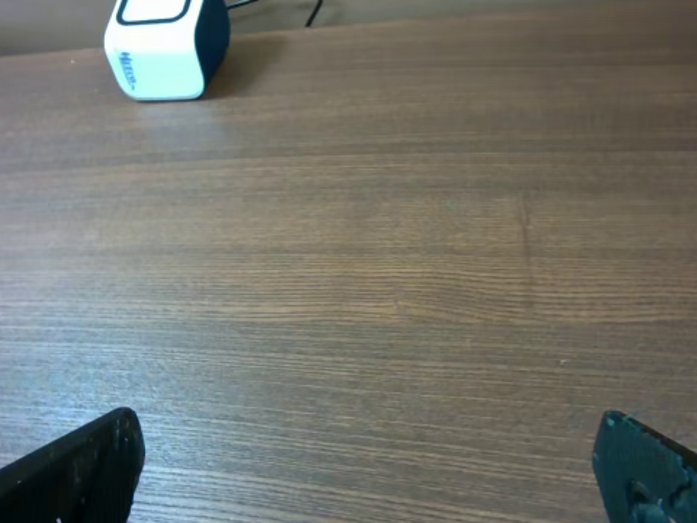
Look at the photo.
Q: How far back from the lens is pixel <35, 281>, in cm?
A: About 32.3 centimetres
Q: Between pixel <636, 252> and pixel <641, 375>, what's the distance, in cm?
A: About 8.0 centimetres
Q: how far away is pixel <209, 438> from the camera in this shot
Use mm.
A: About 232 millimetres
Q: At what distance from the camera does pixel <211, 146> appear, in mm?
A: About 397 millimetres
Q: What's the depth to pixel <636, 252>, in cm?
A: About 26.4 centimetres
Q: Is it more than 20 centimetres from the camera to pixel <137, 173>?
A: Yes
